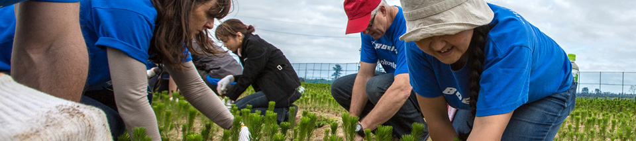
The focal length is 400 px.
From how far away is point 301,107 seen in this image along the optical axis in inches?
285

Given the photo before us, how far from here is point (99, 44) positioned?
2.00 m

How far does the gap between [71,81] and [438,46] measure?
55.8 inches

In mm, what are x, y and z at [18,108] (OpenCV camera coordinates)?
(-484, 61, 652)

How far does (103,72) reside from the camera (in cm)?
237

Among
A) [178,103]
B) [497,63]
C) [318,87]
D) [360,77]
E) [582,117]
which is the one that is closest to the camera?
[497,63]

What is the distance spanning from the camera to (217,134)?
397cm

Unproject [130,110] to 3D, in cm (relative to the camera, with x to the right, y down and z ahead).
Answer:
(-99, 21, 212)

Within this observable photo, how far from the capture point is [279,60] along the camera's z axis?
4.87 metres

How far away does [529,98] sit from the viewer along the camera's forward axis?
2.18 m

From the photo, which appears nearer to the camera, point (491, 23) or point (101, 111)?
point (101, 111)

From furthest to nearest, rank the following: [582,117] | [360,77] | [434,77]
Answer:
[582,117]
[360,77]
[434,77]

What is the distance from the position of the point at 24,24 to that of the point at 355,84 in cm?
281

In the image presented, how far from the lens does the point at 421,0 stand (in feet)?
5.62

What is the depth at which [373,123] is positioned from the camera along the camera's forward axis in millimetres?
3184

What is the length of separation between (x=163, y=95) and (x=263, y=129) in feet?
11.1

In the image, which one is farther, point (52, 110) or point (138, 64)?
point (138, 64)

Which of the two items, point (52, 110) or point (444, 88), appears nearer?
point (52, 110)

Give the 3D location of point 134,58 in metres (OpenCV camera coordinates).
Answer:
(-0.92, -0.06, 2.03)

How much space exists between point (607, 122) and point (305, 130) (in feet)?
14.8

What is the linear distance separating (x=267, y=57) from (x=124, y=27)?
2.77 m

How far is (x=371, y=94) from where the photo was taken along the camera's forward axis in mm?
3537

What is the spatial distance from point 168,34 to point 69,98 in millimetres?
896
